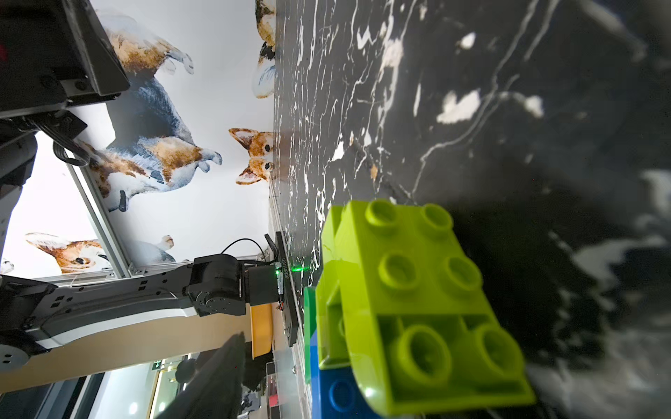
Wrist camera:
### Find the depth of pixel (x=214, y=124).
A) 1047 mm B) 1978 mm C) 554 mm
C)

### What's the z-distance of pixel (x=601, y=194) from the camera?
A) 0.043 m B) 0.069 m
A)

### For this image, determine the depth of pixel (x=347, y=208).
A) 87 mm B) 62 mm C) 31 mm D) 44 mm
B)

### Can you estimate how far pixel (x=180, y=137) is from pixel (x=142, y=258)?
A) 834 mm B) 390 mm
B)

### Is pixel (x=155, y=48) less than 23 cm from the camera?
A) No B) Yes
A)

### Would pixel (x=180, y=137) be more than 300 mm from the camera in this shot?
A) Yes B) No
A)

